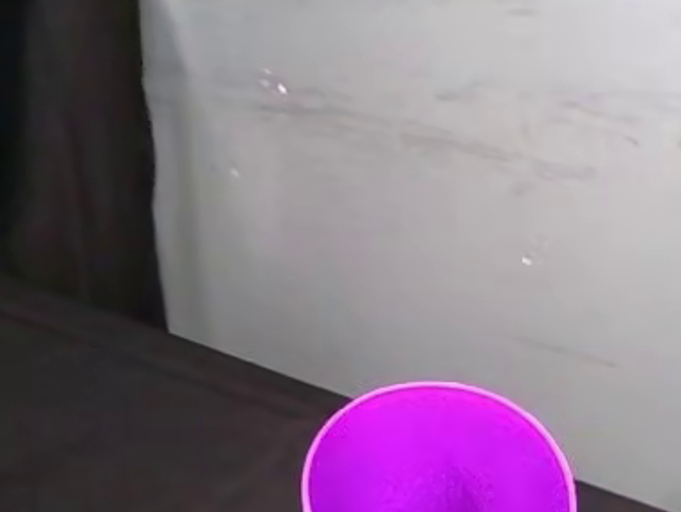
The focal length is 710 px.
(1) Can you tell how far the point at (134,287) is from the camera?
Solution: Approx. 0.915 meters.
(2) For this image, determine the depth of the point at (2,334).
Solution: Approx. 0.661 meters.
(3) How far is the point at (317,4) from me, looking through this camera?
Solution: Approx. 0.780 meters.
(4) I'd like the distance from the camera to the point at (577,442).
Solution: Approx. 0.741 meters.
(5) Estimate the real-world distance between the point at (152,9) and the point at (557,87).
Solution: Approx. 0.528 meters.
